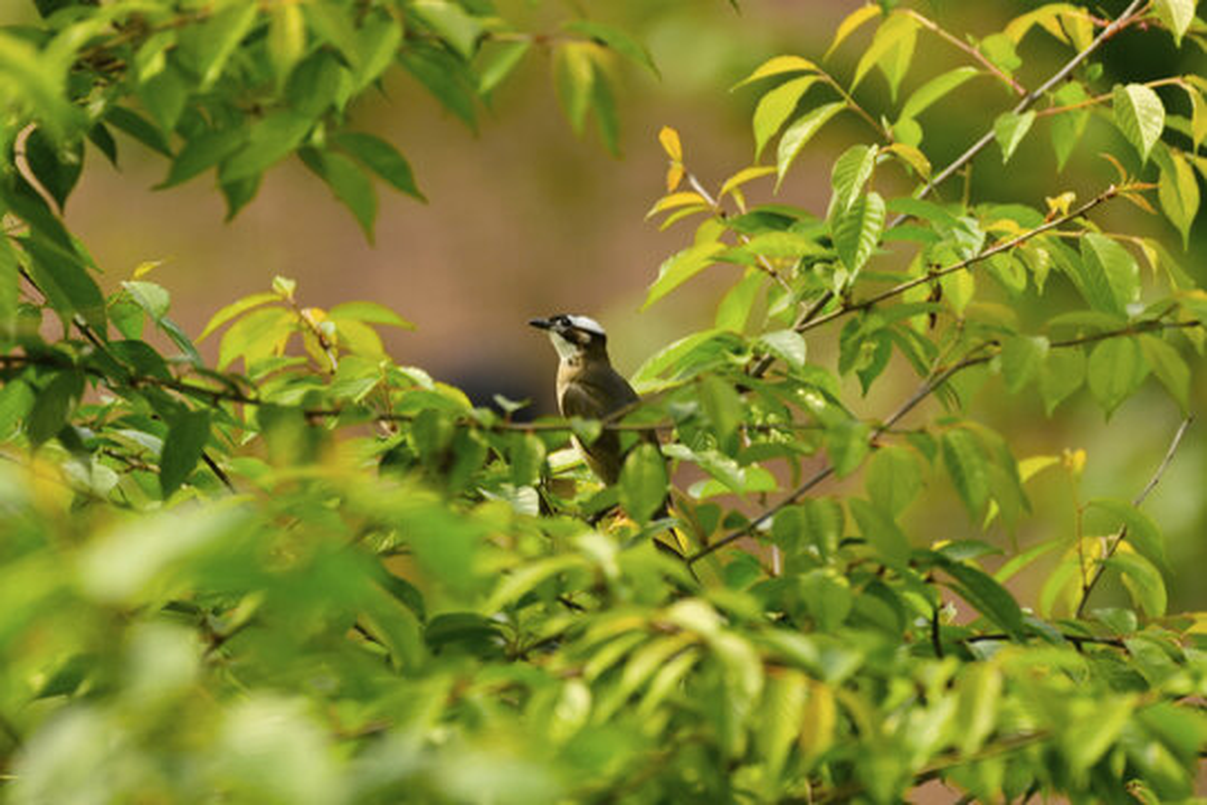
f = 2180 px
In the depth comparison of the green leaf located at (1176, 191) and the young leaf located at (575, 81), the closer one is the young leaf.
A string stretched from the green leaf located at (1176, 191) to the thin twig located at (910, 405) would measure 0.22 m.
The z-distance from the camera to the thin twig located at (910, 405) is 1.26 m.
